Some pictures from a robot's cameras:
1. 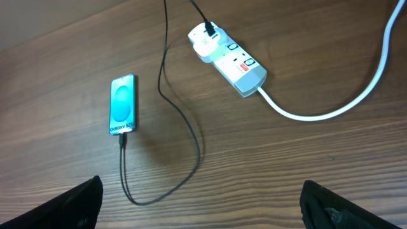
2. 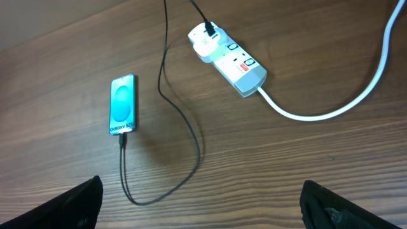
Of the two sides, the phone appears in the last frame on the left.
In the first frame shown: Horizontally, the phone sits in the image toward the left.
